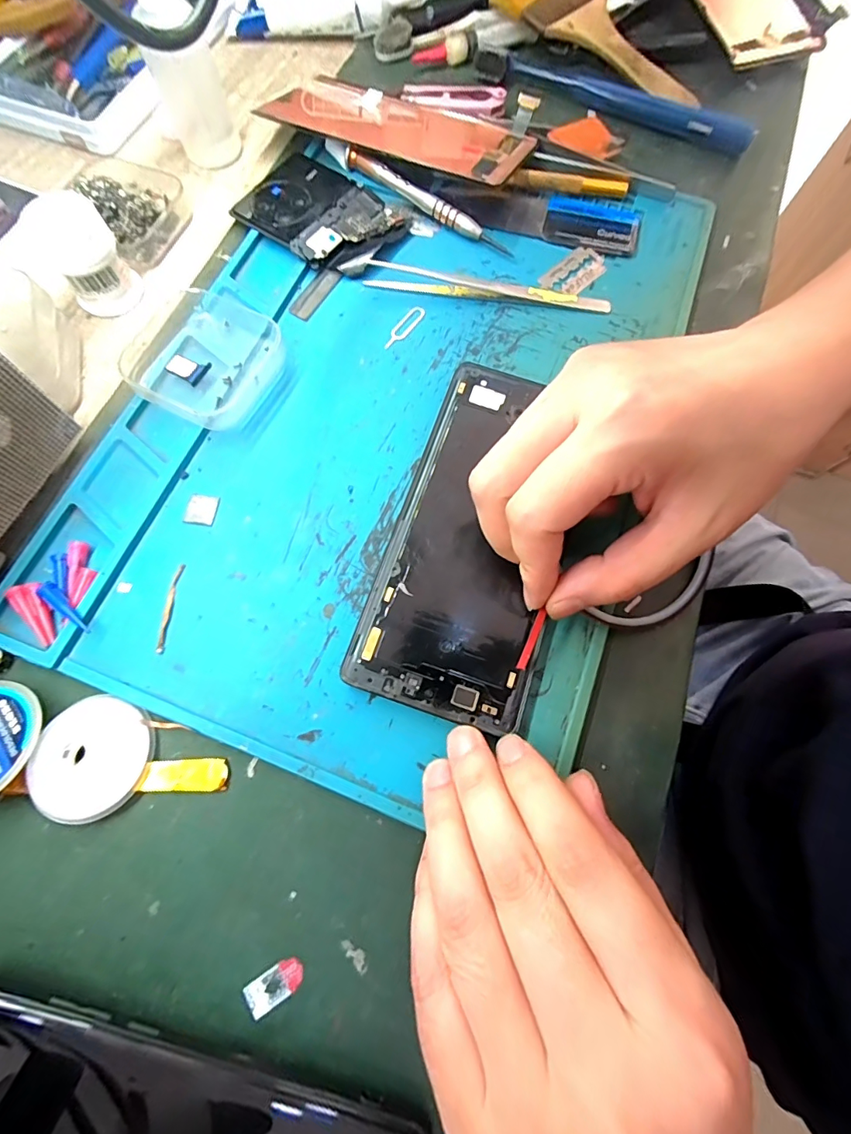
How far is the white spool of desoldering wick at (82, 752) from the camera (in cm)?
17.4
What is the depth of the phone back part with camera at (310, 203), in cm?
26.2
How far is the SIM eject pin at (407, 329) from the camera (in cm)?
24.5
